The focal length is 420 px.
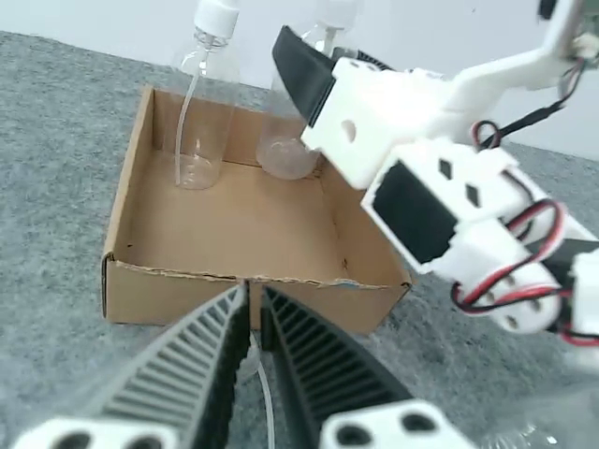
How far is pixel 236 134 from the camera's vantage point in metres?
0.382

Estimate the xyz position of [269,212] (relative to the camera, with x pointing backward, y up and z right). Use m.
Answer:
(-0.373, 0.013, -0.026)

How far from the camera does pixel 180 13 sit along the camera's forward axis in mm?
468

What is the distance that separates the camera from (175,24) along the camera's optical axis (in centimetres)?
47.6

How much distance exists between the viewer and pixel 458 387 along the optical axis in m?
0.287

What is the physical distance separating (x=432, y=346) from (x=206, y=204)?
213mm

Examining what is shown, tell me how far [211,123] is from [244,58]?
0.709 feet

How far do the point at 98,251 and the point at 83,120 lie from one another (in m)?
0.164

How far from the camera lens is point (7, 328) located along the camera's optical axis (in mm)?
239

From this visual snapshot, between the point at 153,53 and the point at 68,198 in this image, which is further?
the point at 153,53

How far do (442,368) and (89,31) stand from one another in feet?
1.629

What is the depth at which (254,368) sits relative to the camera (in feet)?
0.798

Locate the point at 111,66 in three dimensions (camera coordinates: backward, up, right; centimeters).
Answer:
(-46.2, 17.6, -20.4)

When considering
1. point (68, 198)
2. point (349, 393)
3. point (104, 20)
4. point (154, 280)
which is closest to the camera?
point (349, 393)

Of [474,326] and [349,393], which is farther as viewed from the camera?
[474,326]

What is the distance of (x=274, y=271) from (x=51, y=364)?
158 millimetres

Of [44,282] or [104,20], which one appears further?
[104,20]

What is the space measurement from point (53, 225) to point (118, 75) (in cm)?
23.1

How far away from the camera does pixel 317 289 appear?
0.822 feet

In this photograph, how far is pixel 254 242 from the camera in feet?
1.134

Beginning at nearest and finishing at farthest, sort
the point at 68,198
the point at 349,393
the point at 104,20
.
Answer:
1. the point at 349,393
2. the point at 68,198
3. the point at 104,20

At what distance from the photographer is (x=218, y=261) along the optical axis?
0.322m

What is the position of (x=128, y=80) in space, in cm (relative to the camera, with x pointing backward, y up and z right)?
(-45.6, 15.8, -18.3)
